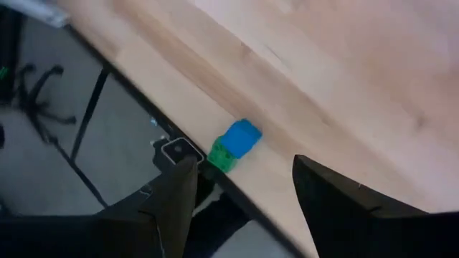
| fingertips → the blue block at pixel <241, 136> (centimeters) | 14 |
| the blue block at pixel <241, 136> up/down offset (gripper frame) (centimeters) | 4 down |
